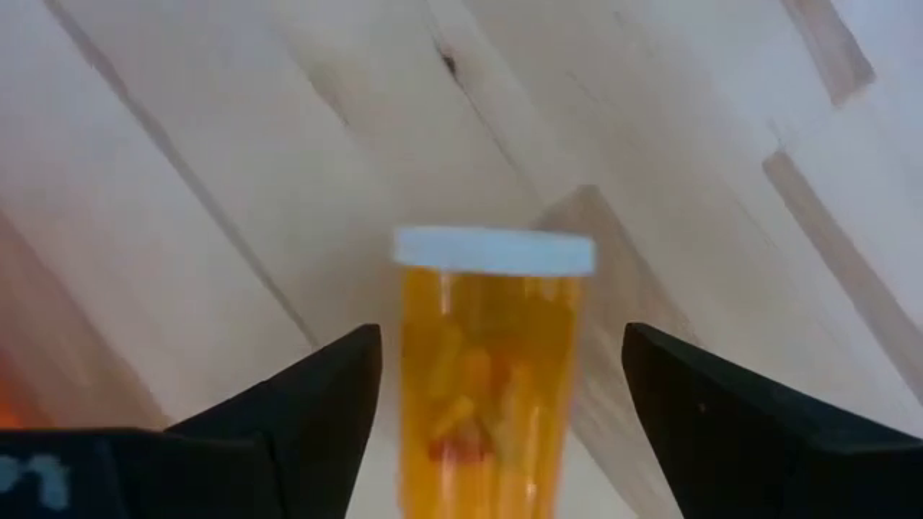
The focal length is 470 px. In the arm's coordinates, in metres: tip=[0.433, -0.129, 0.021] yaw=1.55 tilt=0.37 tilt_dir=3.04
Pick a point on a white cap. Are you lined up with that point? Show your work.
White cap: pixel (495, 251)
Going straight down, the gripper lands at: (502, 337)
Offset right in the image ≈ -0.001 m
Offset up in the image ≈ 0.023 m
Image right, in the arm's axes = (cos(yaw), sin(yaw)) = (cos(1.55), sin(1.55)) = (0.021, 1.000)
Image up, in the arm's axes = (-sin(yaw), cos(yaw)) = (-1.000, 0.021)
Move = offset right × image right + offset up × image up = -0.001 × (0.021, 1.000) + 0.023 × (-1.000, 0.021) = (-0.023, -0.001) m
New position = tip + move = (0.433, -0.129) + (-0.023, -0.001) = (0.410, -0.130) m
Distance to move = √((-0.023)² + (-0.001)²) = 0.023 m
Lined up (within 0.02 m)? 0.023 ≥ 0.02, so no
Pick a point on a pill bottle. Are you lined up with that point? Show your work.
Pill bottle: pixel (491, 389)
Going straight down, the gripper lands at: (502, 337)
Offset right in the image ≈ -0.003 m
Offset up in the image ≈ -0.014 m
Image right, in the arm's axes = (cos(yaw), sin(yaw)) = (cos(1.55), sin(1.55)) = (0.021, 1.000)
Image up, in the arm's axes = (-sin(yaw), cos(yaw)) = (-1.000, 0.021)
Move = offset right × image right + offset up × image up = -0.003 × (0.021, 1.000) + (-0.014) × (-1.000, 0.021) = (0.014, -0.003) m
New position = tip + move = (0.433, -0.129) + (0.014, -0.003) = (0.447, -0.132) m
Distance to move = √(0.014² + (-0.003)²) = 0.014 m
Lined up (within 0.02 m)? 0.014 < 0.02, so yes
